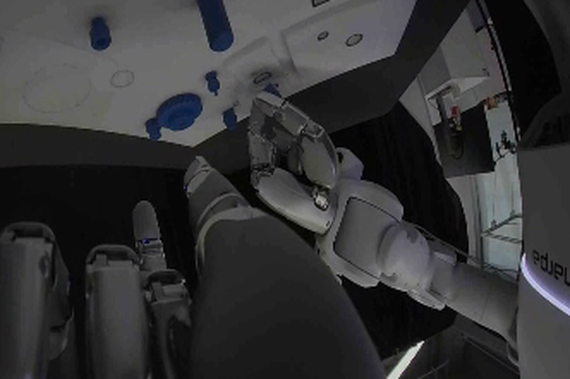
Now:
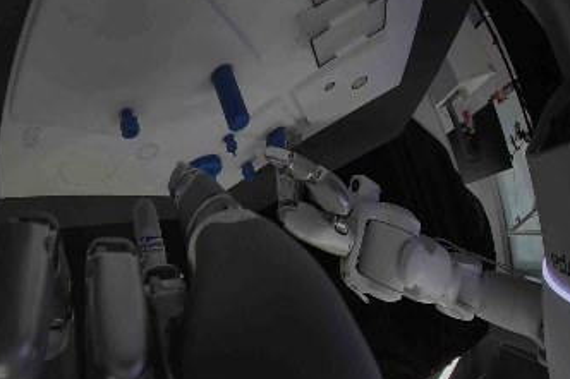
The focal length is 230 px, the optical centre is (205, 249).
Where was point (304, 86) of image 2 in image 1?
[296, 30]
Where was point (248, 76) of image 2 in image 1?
[236, 1]
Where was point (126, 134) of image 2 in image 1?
[95, 45]
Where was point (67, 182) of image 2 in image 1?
[33, 108]
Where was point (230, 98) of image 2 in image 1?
[215, 17]
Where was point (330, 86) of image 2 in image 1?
[323, 36]
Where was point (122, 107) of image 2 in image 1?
[94, 14]
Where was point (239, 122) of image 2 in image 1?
[223, 40]
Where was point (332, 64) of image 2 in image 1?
[327, 7]
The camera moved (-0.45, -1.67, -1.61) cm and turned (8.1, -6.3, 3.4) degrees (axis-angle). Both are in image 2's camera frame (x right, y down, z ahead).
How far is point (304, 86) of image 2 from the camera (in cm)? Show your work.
Match in image 1: (296, 30)
Lens distortion: too large to triangulate
Depth by eye ≈ 20.7 cm
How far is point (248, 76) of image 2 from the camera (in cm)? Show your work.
Match in image 1: (236, 1)
Lens distortion: too large to triangulate
Depth by eye ≈ 16.1 cm
